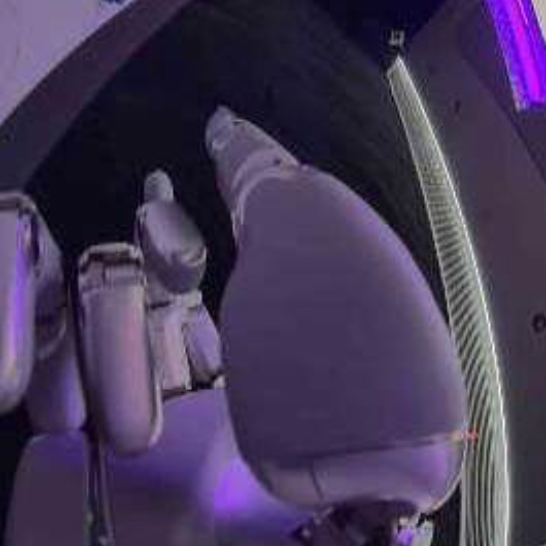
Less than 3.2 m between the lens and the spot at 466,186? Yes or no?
yes
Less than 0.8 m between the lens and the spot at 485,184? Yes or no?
no
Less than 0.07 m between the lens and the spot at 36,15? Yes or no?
no
